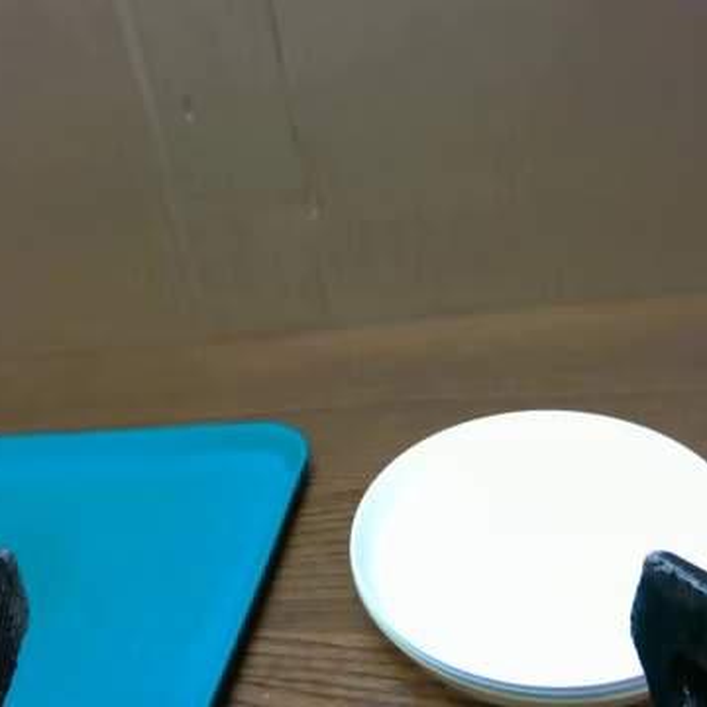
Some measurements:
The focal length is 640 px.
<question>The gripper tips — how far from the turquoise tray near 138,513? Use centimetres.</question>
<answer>My estimate: 36.4 centimeters.</answer>
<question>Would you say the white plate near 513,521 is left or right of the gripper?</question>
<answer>Going by the photo, right.</answer>
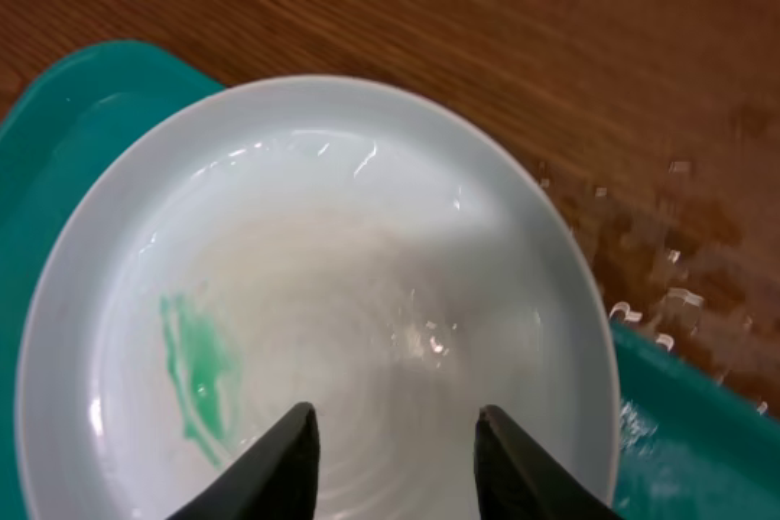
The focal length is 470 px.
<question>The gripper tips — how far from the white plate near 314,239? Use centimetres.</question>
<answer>My estimate: 8.3 centimeters.</answer>
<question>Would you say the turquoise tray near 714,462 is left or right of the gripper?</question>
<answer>Going by the photo, right.</answer>
